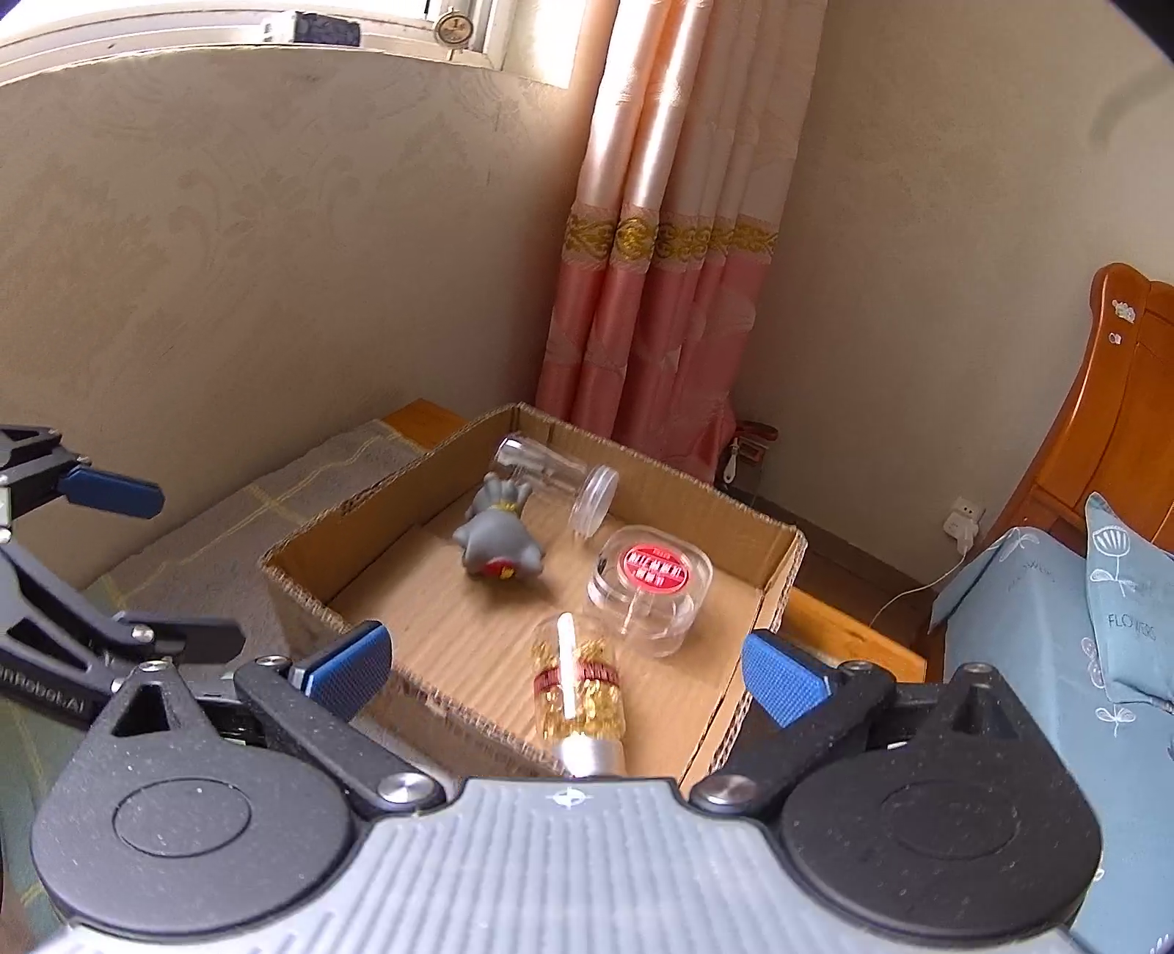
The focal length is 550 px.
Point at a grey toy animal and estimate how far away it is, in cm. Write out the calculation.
Position in the image: (499, 548)
Opposite edges: (453, 535), (522, 523)
Apparent span = sqrt((522 - 453)**2 + (535 - 523)**2) = 70 px
Actual span ~ 4.5 cm
Distance from the camera = focal length * actual span / apparent span = 550 * 4.5 / 70 = 35.4 cm
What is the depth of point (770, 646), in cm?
11.6
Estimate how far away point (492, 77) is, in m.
0.426
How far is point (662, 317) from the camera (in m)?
0.695
